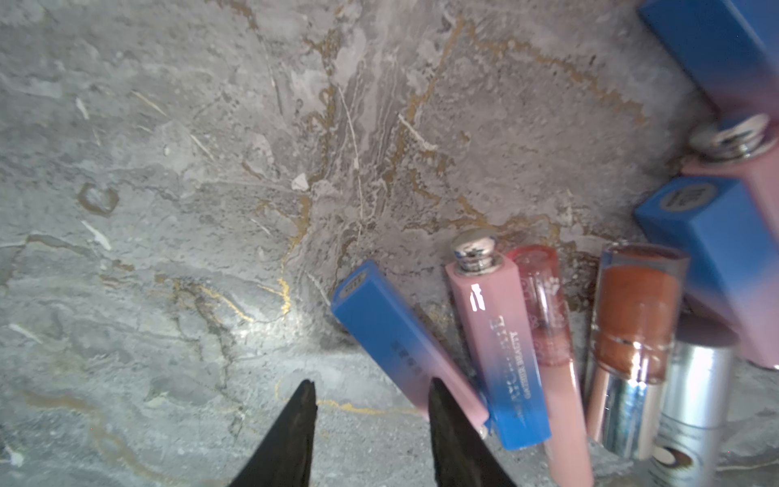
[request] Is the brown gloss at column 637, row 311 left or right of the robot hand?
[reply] Right for the brown gloss at column 637, row 311.
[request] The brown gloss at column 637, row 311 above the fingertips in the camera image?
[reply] Yes.
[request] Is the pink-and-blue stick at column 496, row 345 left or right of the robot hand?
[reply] Right for the pink-and-blue stick at column 496, row 345.
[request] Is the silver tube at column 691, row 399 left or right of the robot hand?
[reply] Right for the silver tube at column 691, row 399.
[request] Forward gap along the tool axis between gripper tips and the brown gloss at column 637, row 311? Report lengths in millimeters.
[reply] Approximately 14mm.
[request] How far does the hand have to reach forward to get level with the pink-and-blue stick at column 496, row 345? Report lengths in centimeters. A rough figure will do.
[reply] About 1cm.
